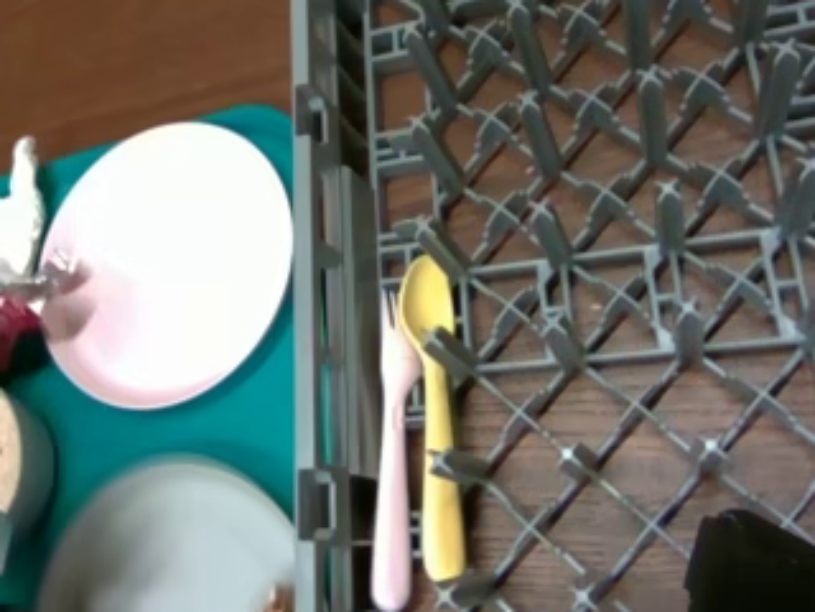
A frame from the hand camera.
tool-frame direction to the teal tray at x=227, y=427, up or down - Down.
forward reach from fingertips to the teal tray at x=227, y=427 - 33 centimeters.
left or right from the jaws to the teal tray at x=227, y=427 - Left.
